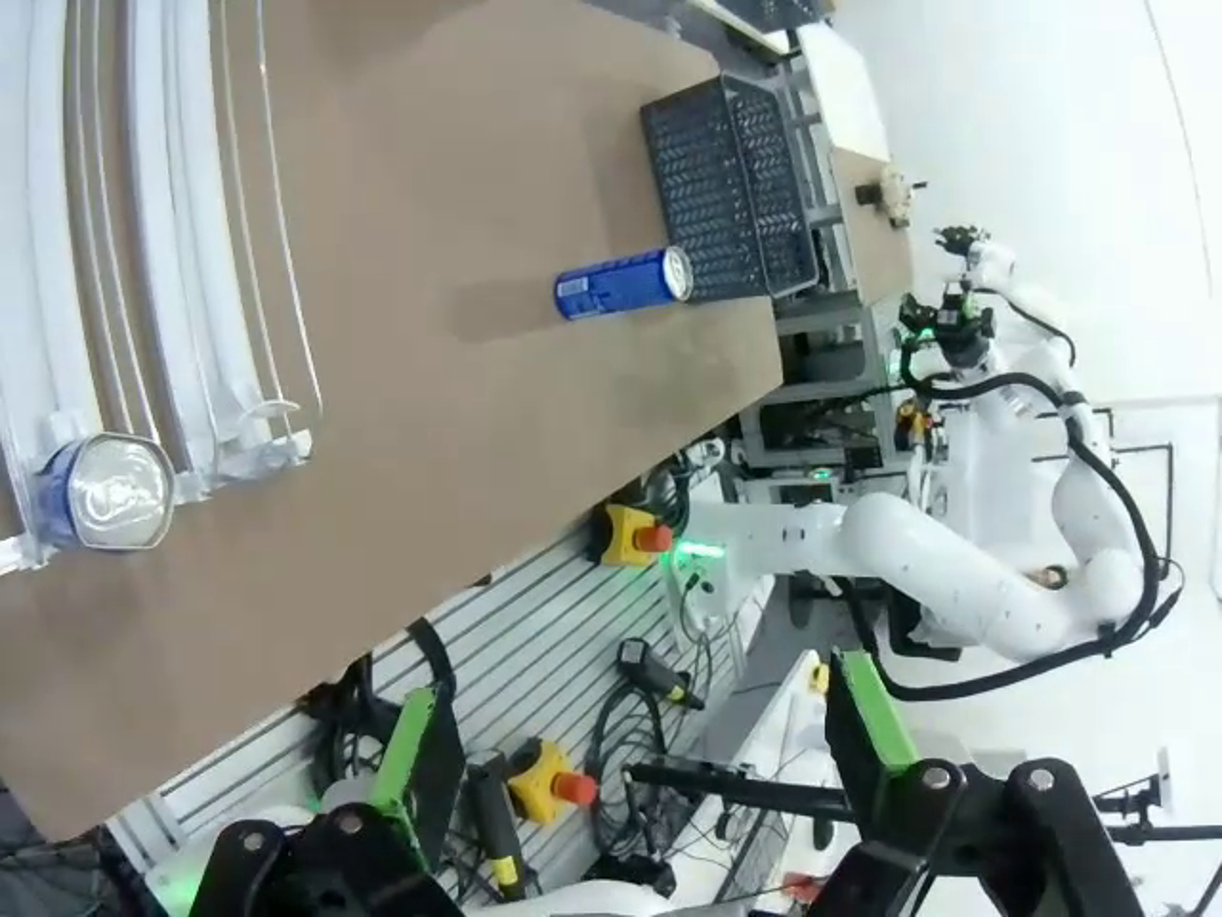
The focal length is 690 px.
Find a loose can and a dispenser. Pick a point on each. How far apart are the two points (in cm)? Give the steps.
Loose can: at (625, 285), depth ≈ 63.7 cm
Dispenser: at (161, 230), depth ≈ 34.5 cm
Gap in the image plane ≈ 29.5 cm
Depth gap = 63.7 - 34.5 = 29.2 cm
Total distance = √(gap in the image plane² + depth gap²) = √(29.5² + 29.2²) = 41.5 cm
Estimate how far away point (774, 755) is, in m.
1.211
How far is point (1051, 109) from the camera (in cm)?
284.0
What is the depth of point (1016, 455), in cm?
277.1
